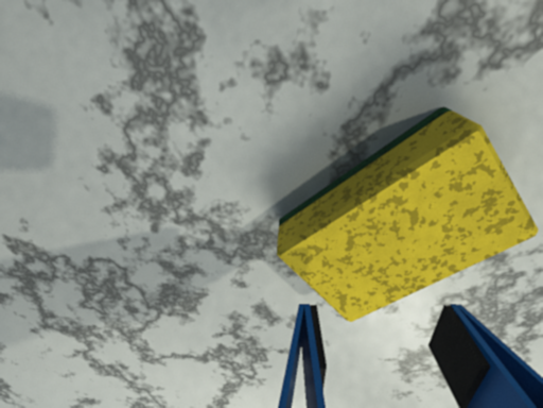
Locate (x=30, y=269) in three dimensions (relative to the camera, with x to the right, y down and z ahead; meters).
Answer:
(-0.156, 0.042, 0.193)

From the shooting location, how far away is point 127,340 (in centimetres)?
22.5

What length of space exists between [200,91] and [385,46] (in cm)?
7.8

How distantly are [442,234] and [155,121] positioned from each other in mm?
136

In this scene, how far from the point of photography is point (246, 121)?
5.35 inches

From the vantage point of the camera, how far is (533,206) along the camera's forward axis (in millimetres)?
148

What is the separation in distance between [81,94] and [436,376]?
0.945 ft

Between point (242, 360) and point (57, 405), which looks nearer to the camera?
point (242, 360)

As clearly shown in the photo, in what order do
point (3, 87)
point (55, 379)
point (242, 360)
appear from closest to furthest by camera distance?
point (3, 87) < point (242, 360) < point (55, 379)

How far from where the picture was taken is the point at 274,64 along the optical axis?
123 mm

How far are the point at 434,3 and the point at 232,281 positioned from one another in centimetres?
16.7

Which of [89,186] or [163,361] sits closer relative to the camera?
[89,186]

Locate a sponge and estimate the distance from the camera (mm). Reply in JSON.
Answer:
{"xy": [405, 217], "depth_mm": 122}

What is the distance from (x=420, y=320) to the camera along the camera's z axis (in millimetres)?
194

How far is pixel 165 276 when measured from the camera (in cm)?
18.9

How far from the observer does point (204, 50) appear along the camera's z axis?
12.2cm

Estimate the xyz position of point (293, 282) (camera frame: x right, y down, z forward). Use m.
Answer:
(0.013, 0.048, 0.184)

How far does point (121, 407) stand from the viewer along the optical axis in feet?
0.911
